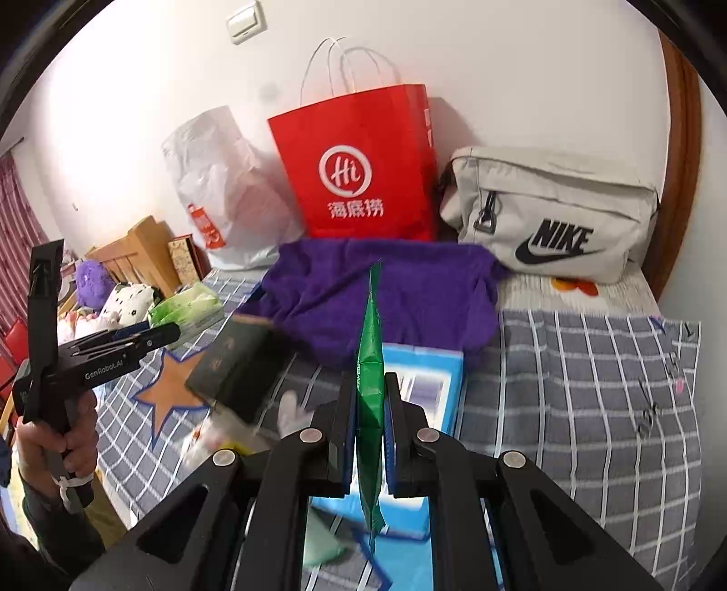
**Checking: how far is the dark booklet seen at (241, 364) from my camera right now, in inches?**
11.1 in

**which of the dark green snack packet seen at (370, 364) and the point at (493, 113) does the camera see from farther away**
the point at (493, 113)

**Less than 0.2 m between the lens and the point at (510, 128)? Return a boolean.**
false

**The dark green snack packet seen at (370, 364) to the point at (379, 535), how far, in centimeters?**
18.7 cm

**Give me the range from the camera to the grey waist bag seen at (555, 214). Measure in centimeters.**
30.0 cm

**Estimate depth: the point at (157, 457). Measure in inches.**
10.3 in

